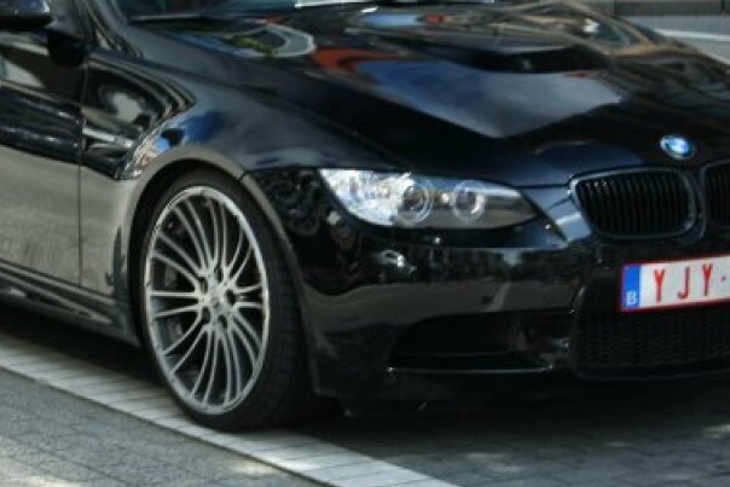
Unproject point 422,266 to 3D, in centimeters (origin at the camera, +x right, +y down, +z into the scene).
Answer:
(14, 6, 615)

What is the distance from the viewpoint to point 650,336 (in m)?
6.35

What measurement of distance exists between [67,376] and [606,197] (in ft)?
6.10

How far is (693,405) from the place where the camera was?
6.96 metres

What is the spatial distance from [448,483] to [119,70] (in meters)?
1.57

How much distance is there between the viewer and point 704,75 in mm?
6955

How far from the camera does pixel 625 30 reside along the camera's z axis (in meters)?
7.37

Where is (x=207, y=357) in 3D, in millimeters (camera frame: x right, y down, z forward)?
(-413, 298, 6624)

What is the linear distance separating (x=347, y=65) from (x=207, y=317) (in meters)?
0.75

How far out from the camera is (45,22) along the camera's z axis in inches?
280

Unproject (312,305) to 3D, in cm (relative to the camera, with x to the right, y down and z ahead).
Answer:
(-13, 15, 625)

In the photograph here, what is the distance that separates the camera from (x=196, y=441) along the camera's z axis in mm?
6544

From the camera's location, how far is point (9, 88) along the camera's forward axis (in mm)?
7256

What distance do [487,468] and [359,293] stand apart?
1.83 ft

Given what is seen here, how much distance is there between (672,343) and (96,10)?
1912mm

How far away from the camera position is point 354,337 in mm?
6209

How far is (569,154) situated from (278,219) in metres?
0.74

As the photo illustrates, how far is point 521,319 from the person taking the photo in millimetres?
6200
